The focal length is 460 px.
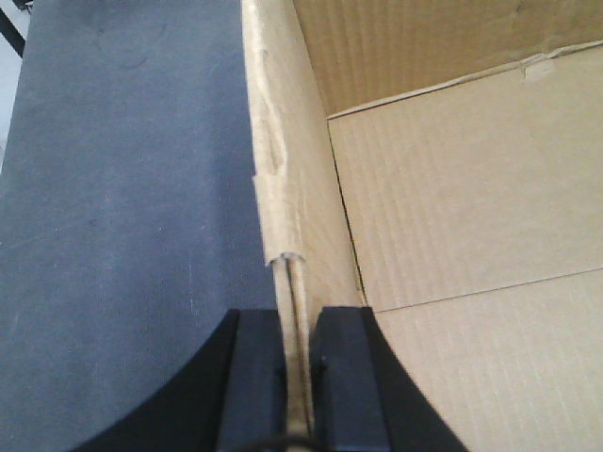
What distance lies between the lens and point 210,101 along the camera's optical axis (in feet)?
1.920

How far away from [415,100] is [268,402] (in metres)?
0.297

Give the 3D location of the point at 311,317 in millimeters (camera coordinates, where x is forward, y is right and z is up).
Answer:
(97, 4, -24)

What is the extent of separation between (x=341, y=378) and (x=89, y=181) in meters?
0.548

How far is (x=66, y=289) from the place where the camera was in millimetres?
500

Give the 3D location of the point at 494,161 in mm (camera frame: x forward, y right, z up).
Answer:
(310, 135, 29)

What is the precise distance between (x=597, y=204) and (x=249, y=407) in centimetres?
29.2

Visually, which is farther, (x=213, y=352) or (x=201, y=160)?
(x=201, y=160)

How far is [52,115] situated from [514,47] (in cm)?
57.0

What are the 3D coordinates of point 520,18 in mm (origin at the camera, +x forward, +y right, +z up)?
(289, 142, 115)

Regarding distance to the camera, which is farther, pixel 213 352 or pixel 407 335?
pixel 407 335

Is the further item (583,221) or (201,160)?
(201,160)

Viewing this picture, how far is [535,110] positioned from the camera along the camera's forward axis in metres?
0.319

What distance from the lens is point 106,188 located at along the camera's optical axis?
55.4 centimetres

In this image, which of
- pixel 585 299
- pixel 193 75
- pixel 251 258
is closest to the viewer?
pixel 585 299

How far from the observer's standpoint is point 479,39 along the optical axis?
0.983 ft

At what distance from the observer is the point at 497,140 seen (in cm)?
31.5

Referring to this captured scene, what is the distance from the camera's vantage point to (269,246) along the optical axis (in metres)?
0.100

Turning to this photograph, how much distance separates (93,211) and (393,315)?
15.40 inches

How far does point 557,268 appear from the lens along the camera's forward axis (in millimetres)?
283

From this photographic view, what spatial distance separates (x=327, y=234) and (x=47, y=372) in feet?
1.350

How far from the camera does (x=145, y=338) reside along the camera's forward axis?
460 millimetres

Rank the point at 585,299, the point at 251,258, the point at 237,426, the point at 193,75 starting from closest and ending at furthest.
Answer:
1. the point at 237,426
2. the point at 585,299
3. the point at 251,258
4. the point at 193,75
